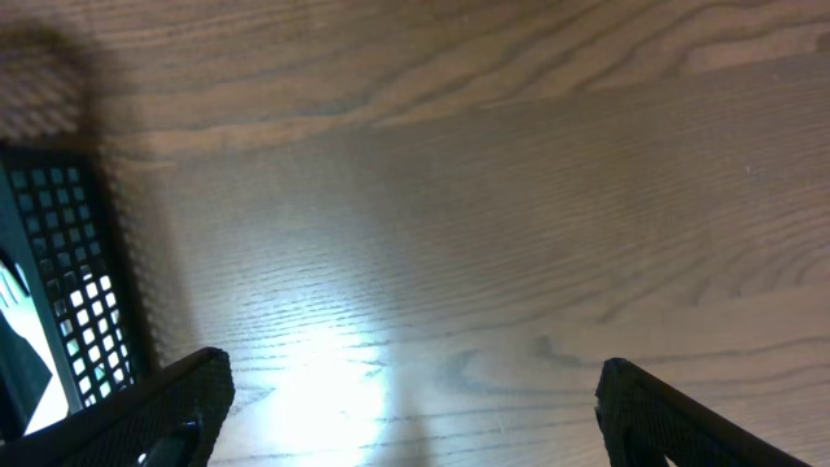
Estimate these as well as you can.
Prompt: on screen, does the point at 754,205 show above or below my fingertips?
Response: The point at 754,205 appears above the fingertips in the shot.

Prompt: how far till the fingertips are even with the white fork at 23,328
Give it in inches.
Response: Approx. 6.3 in.

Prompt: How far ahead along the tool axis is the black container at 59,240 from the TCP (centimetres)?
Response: I'd say 14.5 cm.

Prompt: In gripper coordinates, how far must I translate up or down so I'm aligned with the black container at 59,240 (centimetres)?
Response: It's 3.4 cm down.

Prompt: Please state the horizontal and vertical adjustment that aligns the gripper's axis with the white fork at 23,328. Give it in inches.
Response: The gripper should go 10.6 in left and 4.3 in down.

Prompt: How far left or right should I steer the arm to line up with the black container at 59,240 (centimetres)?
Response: Maybe 20.6 cm left.

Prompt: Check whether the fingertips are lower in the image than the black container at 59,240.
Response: Yes.

